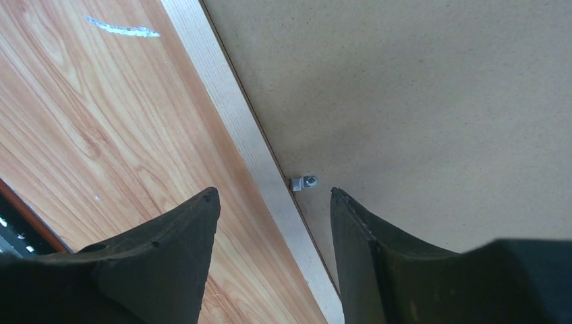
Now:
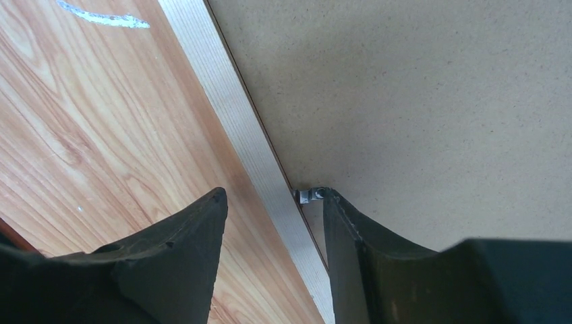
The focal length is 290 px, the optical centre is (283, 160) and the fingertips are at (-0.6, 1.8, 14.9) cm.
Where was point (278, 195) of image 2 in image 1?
[272, 183]
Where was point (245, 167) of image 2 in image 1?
[242, 157]
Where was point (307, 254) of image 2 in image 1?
[300, 239]
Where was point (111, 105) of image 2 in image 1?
[126, 104]
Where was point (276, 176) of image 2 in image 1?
[270, 165]
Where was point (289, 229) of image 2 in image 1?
[283, 216]
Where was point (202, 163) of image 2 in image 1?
[205, 155]
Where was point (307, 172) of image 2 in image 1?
[298, 162]
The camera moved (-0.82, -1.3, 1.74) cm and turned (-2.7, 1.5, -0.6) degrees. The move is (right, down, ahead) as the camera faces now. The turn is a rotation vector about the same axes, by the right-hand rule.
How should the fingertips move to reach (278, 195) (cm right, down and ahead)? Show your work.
Match in image 1: (272, 183)
Lens distortion: small
Without the rotation = (272, 183) rotated by (2.7, -1.5, 0.6) degrees = (264, 169)
Disparity in y = 169 - 195 = -26 px
Pixels from centre = 169 - 160 = 9 px
Depth = (focal length · move down - pixels from centre · move ahead) / disparity = (290 · (-1.3) - 9 · 1.74) / (-26) = (-377 - 15.66) / (-26) = -392.66 / (-26) = 15.1 cm
Right of the camera = (x - centre x) · depth / focal length = (278 - 283) · 15.1 / 290 = -0.3 cm
Down from the camera = (y - centre y) · depth / focal length = (195 - 160) · 15.1 / 290 = 1.8 cm
From the fingertips = (right, down, depth) - fingertips = (-0.3, 1.8, 15.1) - (-0.6, 1.8, 14.9) = (0.3, 0.0, 0.2) cm
Between the fingers? yes
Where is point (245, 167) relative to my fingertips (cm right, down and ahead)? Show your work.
Match in image 1: (242, 157)
Lens distortion: small
Without the rotation = (242, 157) rotated by (2.7, -1.5, 0.6) degrees = (234, 143)
Disparity in y = 143 - 167 = -24 px
Pixels from centre = 143 - 160 = -17 px
Depth = (focal length · move down - pixels from centre · move ahead) / disparity = (290 · (-1.3) - (-17) · 1.74) / (-24) = (-377 - (-29.58)) / (-24) = -347.42 / (-24) = 14.5 cm
Right of the camera = (x - centre x) · depth / focal length = (245 - 283) · 14.5 / 290 = -1.9 cm
Down from the camera = (y - centre y) · depth / focal length = (167 - 160) · 14.5 / 290 = 0.3 cm
From the fingertips = (right, down, depth) - fingertips = (-1.9, 0.3, 14.5) - (-0.6, 1.8, 14.9) = (-1.3, -1.5, -0.4) cm
Between the fingers? maybe
